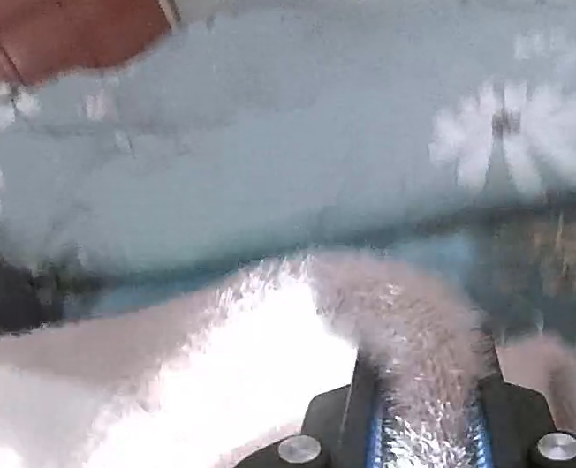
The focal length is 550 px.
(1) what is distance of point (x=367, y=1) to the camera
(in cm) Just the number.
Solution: 165.6
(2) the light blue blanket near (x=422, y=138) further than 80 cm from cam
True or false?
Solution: False.
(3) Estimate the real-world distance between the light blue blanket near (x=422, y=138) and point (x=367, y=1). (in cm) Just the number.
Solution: 124.5
